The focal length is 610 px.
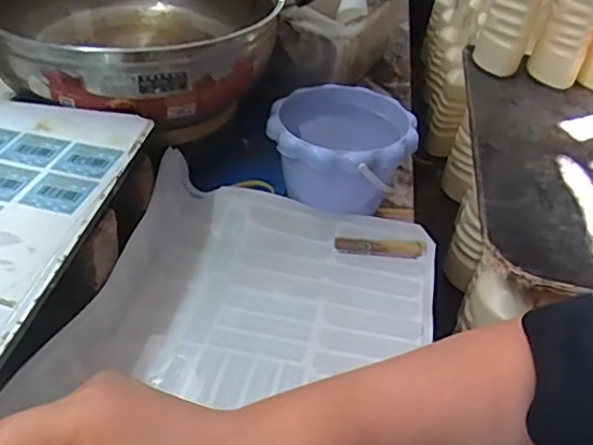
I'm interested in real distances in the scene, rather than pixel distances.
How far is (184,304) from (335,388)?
0.895 feet

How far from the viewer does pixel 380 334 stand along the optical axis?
56.3 cm

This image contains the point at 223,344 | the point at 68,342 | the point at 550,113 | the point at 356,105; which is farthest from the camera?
the point at 550,113

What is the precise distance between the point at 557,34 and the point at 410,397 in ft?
2.878

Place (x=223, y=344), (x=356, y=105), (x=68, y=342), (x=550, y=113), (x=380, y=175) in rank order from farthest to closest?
1. (x=550, y=113)
2. (x=356, y=105)
3. (x=380, y=175)
4. (x=223, y=344)
5. (x=68, y=342)

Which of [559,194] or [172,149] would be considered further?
[559,194]

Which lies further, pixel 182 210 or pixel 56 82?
pixel 182 210

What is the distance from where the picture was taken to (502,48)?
1.004 metres

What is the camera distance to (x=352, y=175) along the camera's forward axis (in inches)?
23.72

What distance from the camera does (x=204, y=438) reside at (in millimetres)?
275

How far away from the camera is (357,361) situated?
0.541 metres

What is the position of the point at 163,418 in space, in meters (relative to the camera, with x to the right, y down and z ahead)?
(-0.059, 0.087, 0.271)

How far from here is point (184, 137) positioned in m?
0.647

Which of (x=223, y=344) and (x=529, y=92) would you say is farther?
(x=529, y=92)

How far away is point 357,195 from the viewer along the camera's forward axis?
63.2 cm

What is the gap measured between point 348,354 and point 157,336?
171mm

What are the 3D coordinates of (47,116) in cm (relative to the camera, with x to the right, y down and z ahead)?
(-23.1, -9.8, 56.6)

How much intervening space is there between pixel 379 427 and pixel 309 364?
0.211m

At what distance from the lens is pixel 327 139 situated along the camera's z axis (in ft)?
2.200

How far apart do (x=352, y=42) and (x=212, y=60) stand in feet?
1.021

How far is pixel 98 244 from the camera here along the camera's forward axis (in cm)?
47.4

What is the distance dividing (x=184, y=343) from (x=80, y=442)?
0.291m

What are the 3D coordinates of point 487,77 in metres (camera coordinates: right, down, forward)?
(0.321, -0.243, 1.019)
